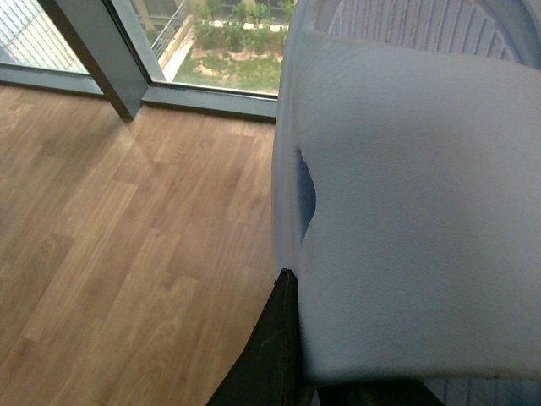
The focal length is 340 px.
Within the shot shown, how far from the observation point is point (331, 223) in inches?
2.83

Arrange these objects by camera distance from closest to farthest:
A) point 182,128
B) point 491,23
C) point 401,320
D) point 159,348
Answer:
point 401,320, point 491,23, point 159,348, point 182,128

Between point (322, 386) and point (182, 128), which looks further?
point (182, 128)

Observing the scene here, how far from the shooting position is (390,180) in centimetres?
6.9

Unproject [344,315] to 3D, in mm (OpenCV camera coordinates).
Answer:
(14, 21, 64)

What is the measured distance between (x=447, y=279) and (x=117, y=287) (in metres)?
0.90

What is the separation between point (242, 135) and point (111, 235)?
0.47 metres

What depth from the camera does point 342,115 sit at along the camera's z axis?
0.255ft

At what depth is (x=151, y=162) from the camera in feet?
3.35

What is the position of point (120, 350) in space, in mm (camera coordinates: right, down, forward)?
(-341, 326, 762)

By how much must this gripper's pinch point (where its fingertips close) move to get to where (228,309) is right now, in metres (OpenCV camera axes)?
(-0.104, 0.211, 0.669)

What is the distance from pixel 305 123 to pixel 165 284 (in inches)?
32.10

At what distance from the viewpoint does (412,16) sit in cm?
13.0

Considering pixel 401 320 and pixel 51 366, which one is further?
pixel 51 366

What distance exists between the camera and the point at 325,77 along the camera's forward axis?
8.6 cm

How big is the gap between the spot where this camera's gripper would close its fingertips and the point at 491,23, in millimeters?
116

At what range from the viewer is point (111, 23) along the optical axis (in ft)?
3.09

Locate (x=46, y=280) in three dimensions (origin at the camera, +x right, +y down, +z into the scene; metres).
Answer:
(-0.588, 0.192, 0.880)

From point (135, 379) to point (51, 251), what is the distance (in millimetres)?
447

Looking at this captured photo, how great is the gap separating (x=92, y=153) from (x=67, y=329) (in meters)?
0.54

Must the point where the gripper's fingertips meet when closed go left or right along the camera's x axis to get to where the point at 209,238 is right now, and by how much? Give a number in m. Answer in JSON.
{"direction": "left", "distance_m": 0.166}

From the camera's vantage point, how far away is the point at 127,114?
1.13m

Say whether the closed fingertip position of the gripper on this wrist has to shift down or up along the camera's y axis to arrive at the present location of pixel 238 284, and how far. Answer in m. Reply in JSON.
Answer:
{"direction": "down", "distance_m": 0.161}

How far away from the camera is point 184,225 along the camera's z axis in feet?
2.96

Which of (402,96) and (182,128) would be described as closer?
(402,96)

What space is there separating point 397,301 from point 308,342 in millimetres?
21

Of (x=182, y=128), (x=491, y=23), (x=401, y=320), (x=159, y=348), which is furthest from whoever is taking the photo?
(x=182, y=128)
